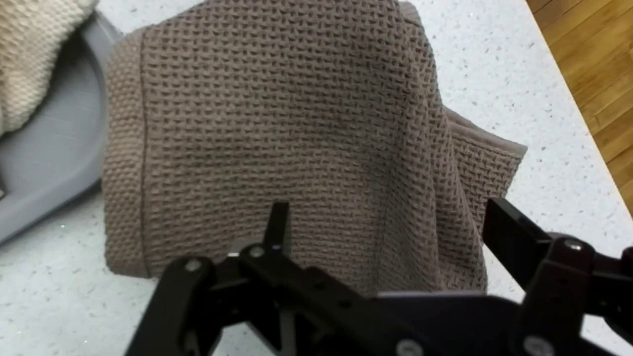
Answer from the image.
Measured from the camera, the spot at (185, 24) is 16.1 cm away.
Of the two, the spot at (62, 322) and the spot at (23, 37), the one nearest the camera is the spot at (23, 37).
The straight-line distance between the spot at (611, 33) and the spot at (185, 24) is 135.7 cm.
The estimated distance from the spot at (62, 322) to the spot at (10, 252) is 4.9 cm.
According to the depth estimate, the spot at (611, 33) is 108.0 cm from the camera.
